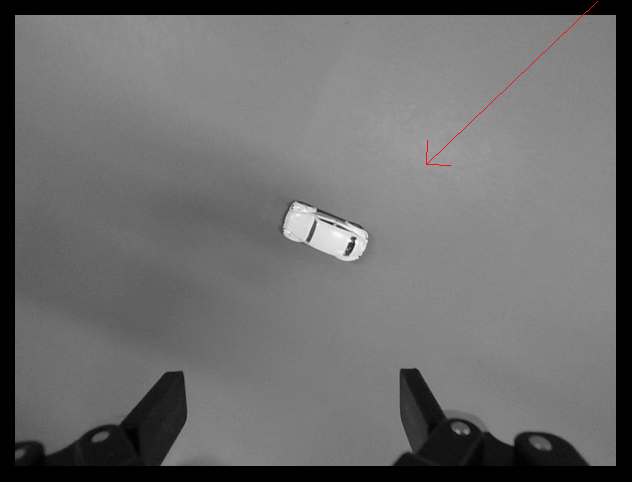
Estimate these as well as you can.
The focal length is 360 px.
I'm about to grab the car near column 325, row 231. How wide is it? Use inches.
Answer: Roughly 1.7 in
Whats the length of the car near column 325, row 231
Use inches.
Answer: Roughly 4.0 in
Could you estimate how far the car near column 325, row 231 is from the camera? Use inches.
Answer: Roughly 16.6 in
